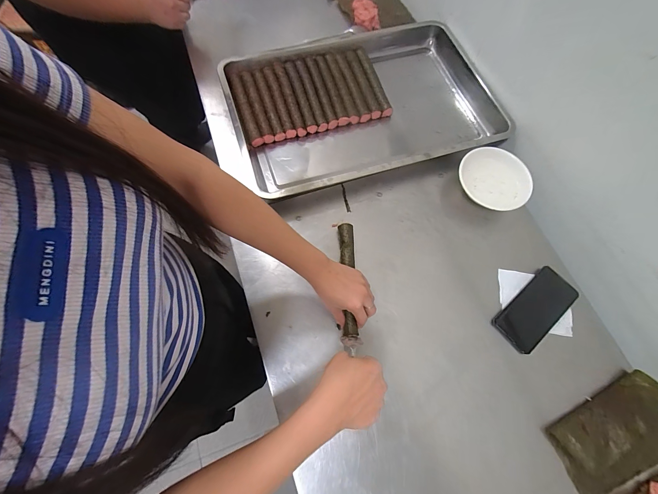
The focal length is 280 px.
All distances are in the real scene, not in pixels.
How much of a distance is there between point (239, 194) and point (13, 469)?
0.281 m

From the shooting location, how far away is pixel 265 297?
0.514 meters

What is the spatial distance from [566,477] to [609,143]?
1.842 ft

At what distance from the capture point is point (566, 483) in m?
0.429

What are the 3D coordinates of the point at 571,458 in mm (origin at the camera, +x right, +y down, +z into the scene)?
(373, 325, 438)

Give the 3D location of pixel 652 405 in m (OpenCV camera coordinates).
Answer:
(0.501, 0.246, 0.442)

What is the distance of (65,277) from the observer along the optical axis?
0.154m

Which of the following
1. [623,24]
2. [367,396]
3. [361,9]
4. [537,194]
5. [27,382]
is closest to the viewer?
[27,382]

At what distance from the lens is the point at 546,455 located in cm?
44.1

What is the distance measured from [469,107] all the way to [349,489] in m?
0.795

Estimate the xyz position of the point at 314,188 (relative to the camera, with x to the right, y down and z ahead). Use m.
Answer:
(-0.027, -0.111, 0.545)

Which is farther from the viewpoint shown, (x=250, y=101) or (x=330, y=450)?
(x=250, y=101)

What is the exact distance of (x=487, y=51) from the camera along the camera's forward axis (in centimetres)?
69.9

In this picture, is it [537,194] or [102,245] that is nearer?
[102,245]

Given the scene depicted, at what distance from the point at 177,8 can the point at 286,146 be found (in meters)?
0.411

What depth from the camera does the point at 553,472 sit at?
17.05 inches

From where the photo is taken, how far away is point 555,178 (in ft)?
1.908

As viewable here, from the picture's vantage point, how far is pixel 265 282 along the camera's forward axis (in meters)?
0.523

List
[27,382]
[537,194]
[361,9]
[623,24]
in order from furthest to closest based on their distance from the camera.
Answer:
[361,9]
[537,194]
[623,24]
[27,382]

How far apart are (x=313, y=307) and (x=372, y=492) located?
285mm

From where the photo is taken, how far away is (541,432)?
1.485ft

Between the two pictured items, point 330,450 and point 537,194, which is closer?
point 330,450

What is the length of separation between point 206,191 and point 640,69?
0.679m
